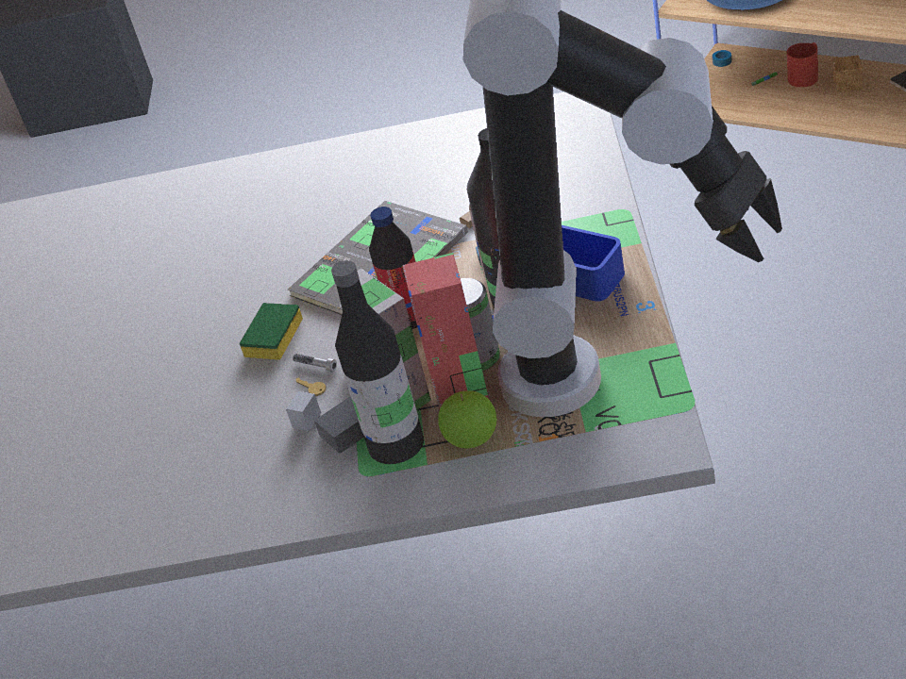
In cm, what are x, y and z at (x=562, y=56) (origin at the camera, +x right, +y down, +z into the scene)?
(12.1, -31.1, 159.4)

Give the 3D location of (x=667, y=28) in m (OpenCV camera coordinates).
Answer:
(0.565, -0.818, 3.822)

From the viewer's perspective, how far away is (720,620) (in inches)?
94.24

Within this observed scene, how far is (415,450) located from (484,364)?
0.17 meters

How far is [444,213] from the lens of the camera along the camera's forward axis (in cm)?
229.7

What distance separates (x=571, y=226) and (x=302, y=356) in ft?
1.51

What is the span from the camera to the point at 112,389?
2121 mm

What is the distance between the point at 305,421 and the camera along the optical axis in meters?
1.96

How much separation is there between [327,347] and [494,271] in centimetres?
28.9

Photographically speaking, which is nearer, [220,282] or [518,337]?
[518,337]

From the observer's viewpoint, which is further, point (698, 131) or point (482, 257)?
point (482, 257)

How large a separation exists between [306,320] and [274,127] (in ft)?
5.76

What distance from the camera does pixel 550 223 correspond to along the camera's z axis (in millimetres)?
1746

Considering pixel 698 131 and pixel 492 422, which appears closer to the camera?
pixel 698 131

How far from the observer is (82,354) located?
2198 mm

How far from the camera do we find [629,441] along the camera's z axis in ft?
6.08

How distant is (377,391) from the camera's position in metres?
1.81
